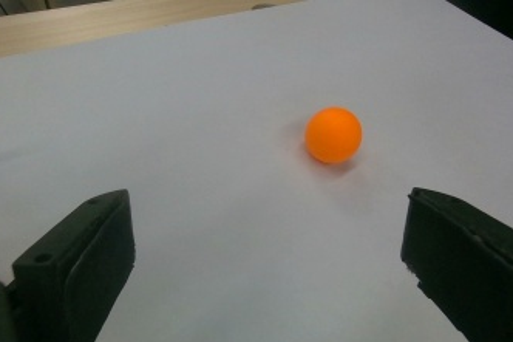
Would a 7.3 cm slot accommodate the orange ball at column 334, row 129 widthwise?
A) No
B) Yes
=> B) Yes
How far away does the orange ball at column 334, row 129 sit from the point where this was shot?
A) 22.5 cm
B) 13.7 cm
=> A) 22.5 cm
